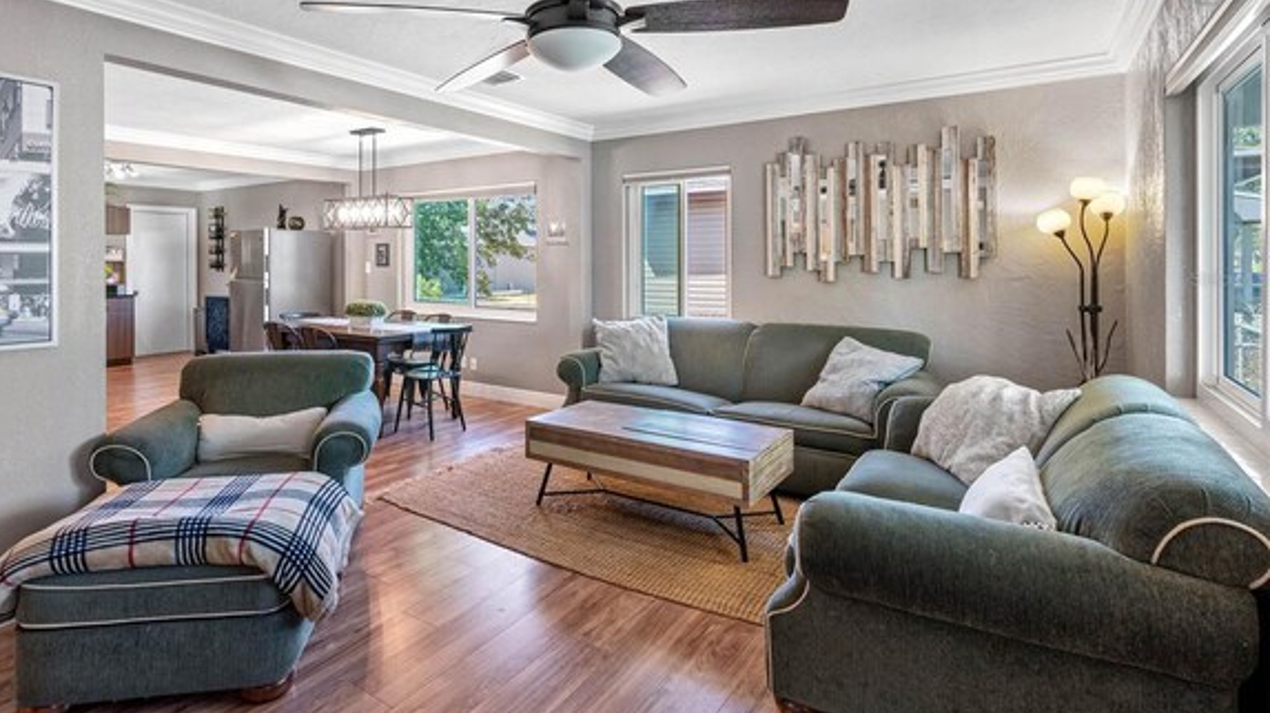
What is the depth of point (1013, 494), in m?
1.839
